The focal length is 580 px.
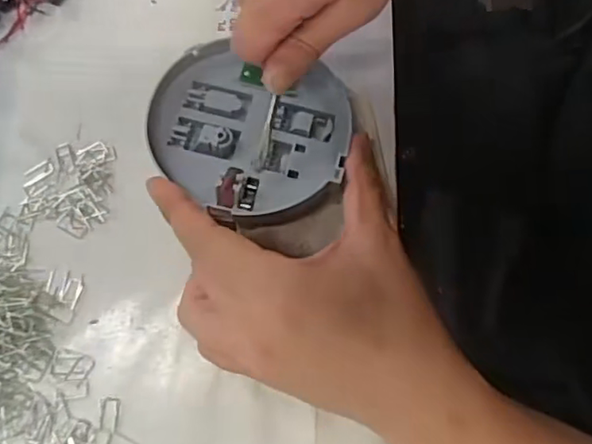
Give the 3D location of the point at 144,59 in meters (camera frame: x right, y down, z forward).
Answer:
(-0.088, -0.095, 0.329)

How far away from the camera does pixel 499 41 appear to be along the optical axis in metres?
0.43

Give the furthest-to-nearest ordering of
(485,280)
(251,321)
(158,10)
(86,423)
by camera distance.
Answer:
(485,280) → (158,10) → (86,423) → (251,321)

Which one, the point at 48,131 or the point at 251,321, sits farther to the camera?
the point at 48,131

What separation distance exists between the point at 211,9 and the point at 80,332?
0.20 metres

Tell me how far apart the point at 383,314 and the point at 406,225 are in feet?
0.55

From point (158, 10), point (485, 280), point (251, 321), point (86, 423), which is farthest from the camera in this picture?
point (485, 280)

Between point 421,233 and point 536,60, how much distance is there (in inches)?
6.11

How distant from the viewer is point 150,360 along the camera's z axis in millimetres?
307

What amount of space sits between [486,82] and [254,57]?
20.2 cm

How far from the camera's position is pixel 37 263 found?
0.31 m

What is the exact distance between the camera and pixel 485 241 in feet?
1.31

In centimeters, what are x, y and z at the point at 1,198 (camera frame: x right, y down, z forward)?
(-16.0, -1.4, 31.6)

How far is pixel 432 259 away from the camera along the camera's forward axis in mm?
404

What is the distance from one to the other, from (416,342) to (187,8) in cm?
22.9

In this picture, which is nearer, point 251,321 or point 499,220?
point 251,321

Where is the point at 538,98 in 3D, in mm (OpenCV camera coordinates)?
(168, -87, 393)

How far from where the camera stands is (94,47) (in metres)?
0.33

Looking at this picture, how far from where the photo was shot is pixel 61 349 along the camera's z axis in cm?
30.6

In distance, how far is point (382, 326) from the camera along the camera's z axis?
0.25m

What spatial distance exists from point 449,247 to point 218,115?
7.55 inches

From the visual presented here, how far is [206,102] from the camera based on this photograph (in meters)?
0.31
